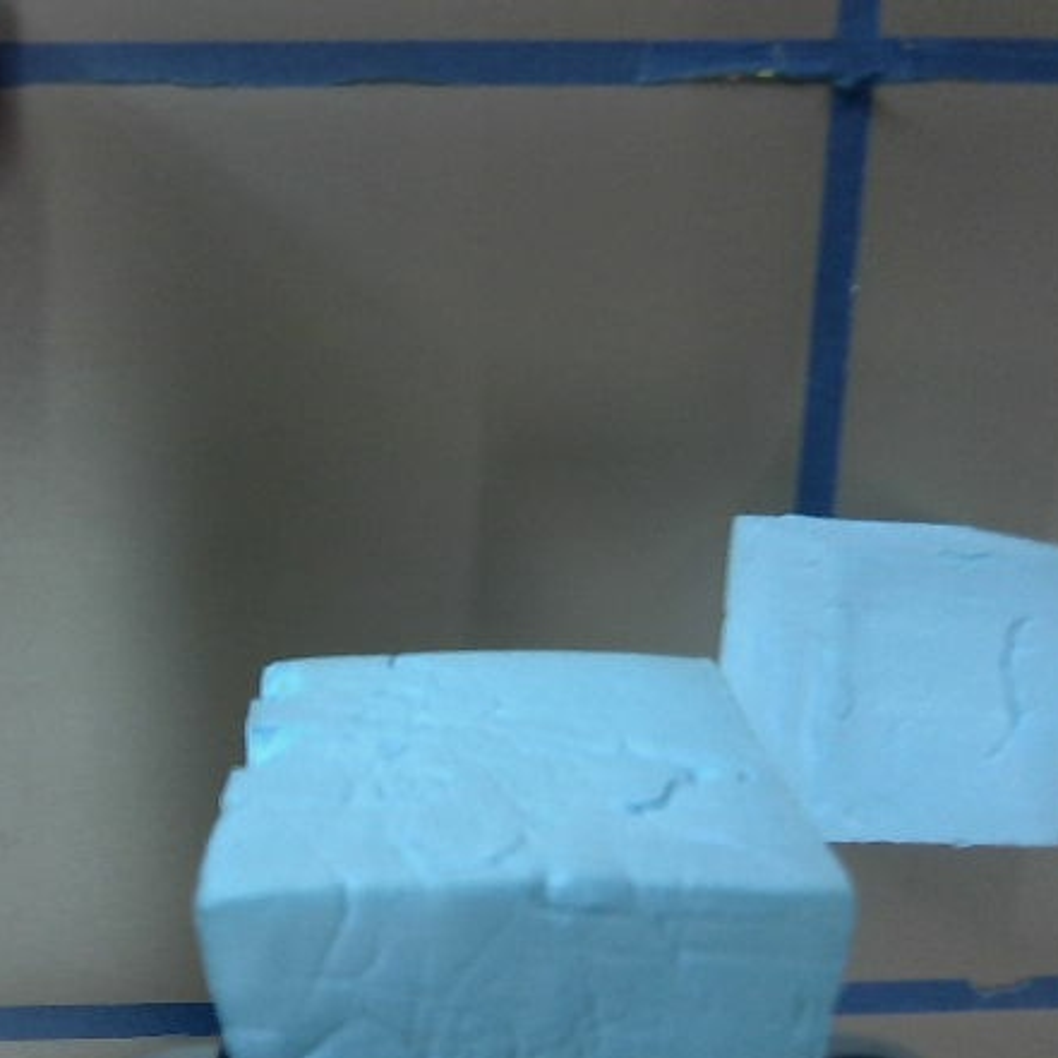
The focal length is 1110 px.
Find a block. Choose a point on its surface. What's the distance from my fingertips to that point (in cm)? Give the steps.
Where the fingertips would meet: pixel (493, 979), depth ≈ 16.0 cm
Block: pixel (910, 660), depth ≈ 22.2 cm
Forward = object depth - fingertip depth = 22.2 - 16.0 = 6.2 cm
Right of the fingertips ≈ 8.8 cm
Down from the fingertips ≈ -4.1 cm
Straight-line distance = sqrt(forward^2 + right^2 + down^2) = sqrt(6.2^2 + 8.8^2 + (-4.1)^2) = 11.5 cm
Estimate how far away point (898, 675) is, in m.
0.222
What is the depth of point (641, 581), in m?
0.278
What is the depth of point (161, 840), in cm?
28.7
